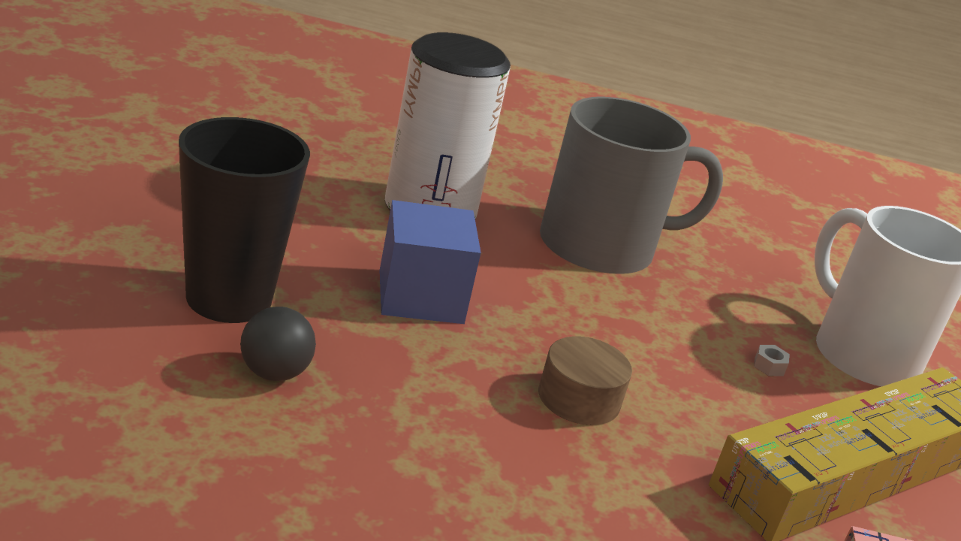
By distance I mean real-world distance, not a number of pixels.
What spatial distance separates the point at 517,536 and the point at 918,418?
0.251 meters

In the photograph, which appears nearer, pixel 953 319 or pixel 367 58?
pixel 953 319

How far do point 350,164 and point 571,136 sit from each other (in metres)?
0.178

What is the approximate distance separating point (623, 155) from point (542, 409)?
192 mm

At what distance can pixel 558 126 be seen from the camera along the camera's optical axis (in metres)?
1.007

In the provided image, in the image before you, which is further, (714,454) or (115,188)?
(115,188)

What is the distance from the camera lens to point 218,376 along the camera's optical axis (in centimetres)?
63.0

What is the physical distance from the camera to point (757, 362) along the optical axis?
74.1 centimetres

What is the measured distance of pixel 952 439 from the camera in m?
0.662

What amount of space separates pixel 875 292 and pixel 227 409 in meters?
0.399

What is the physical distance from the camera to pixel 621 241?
0.796 m

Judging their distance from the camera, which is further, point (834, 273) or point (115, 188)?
point (834, 273)

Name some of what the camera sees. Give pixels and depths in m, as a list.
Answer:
- nut (771, 360): 0.735 m
- ball (278, 343): 0.612 m

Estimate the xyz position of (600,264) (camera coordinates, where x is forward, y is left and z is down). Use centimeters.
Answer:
(80.4, -8.2, -0.4)

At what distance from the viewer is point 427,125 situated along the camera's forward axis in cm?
76.7

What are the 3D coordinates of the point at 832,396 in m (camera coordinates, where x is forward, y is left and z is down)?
(0.732, -0.219, 0.078)

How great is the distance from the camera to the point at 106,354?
627 mm

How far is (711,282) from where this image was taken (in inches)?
32.54
